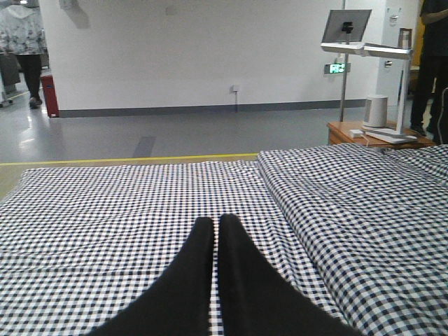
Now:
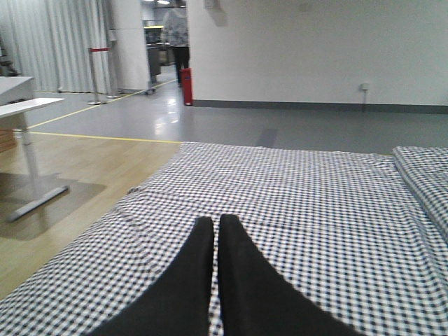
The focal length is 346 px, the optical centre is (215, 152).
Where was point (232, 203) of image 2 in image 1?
[78, 249]
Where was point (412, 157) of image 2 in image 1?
[274, 162]
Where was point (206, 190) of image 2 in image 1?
[46, 235]
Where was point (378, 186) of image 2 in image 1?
[244, 198]
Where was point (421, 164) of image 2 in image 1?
[281, 169]
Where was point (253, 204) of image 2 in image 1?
[106, 246]
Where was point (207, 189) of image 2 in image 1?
[48, 233]
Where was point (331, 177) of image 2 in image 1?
[198, 193]
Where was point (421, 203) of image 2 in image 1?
[283, 212]
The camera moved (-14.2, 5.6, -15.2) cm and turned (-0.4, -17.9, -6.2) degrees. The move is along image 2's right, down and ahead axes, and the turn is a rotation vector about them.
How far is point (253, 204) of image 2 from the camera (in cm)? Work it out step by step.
In image 1: (106, 246)
Lens distortion: small
Without the rotation = (106, 246) rotated by (0.4, 17.9, 6.2) degrees = (209, 233)
Parallax in x = 209 - 253 = -44 px
Pixels from centre = 209 - 215 = -6 px
Depth = (focal length · move right - pixels from centre · move ahead) / parallax = (346 · (-14.2) - (-6) · (-15.2)) / (-44) = (-4913.2 - 91.2) / (-44) = -5004.4 / (-44) = 113.7 cm
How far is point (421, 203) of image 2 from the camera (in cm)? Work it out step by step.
In image 1: (283, 212)
Lens distortion: small
Without the rotation = (283, 212) rotated by (0.4, 17.9, 6.2) degrees = (398, 231)
Parallax in y = 231 - 203 = 28 px
Pixels from centre = 231 - 152 = 79 px
Depth = (focal length · move down - pixels from centre · move ahead) / parallax = (346 · 5.6 - 79 · (-15.2)) / 28 = (1937.6 - (-1200.8)) / 28 = 3138.4 / 28 = 112.1 cm
